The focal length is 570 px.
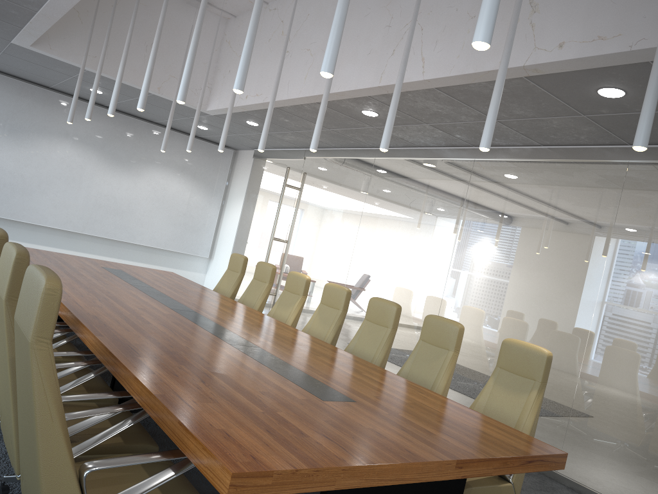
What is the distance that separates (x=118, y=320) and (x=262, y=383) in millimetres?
1466

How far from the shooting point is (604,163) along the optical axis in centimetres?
604

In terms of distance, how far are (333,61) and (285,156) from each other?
27.3ft

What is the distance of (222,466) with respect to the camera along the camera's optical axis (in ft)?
6.91

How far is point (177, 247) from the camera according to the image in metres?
12.3

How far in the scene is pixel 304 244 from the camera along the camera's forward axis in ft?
33.2

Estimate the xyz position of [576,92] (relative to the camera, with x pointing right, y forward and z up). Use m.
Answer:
(2.06, 4.73, 1.28)

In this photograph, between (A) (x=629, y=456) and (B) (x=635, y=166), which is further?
(B) (x=635, y=166)

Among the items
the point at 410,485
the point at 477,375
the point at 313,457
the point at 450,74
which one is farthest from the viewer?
the point at 477,375

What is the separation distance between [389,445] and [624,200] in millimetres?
4306

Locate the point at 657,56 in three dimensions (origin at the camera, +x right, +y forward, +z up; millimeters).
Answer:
(1693, 2941, 983)

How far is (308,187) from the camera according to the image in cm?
1036

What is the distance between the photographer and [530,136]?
633cm

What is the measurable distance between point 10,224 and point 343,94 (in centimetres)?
749

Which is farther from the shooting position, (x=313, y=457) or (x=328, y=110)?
(x=328, y=110)

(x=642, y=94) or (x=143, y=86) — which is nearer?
(x=642, y=94)

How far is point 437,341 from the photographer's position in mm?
5063

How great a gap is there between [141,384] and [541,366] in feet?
9.71

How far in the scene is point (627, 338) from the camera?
552 cm

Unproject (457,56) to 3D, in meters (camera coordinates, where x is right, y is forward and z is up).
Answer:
(1.13, 4.99, 1.67)

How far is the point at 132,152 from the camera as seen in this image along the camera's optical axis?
11.5 meters

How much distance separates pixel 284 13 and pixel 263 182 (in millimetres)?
4452

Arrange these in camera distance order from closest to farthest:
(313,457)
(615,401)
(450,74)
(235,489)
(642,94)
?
(235,489) → (313,457) → (642,94) → (450,74) → (615,401)
